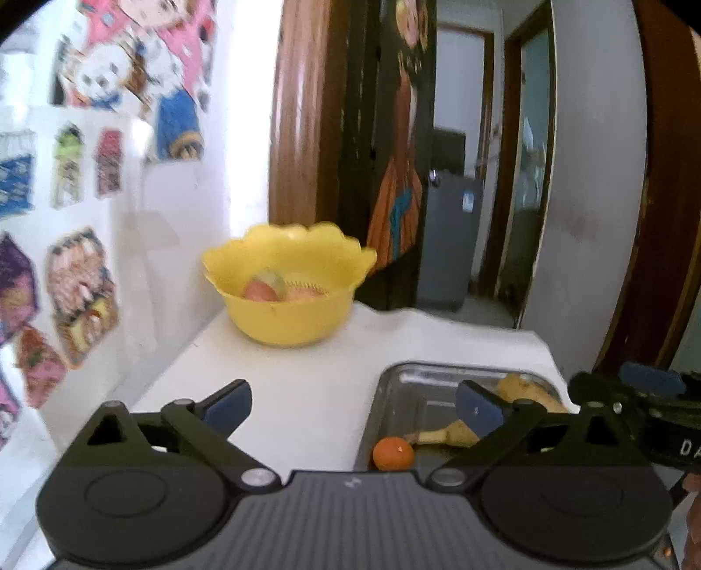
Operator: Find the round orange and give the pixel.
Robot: (393, 453)
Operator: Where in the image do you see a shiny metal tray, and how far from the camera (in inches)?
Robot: (442, 382), 13.7 in
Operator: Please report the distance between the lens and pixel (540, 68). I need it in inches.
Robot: Roughly 56.5 in.
